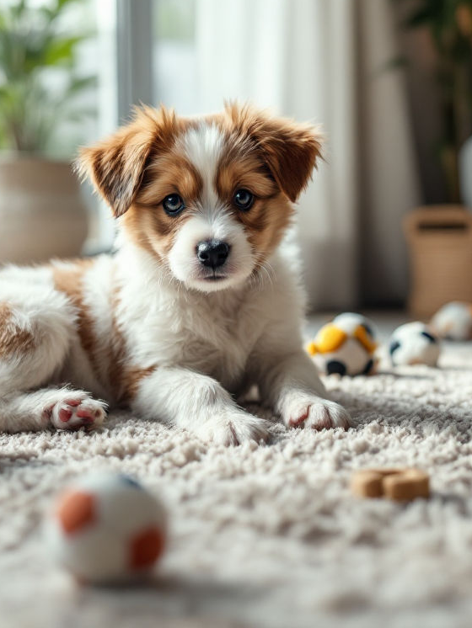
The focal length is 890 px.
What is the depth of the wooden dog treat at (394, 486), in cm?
118.3
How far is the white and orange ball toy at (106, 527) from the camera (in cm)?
93.6
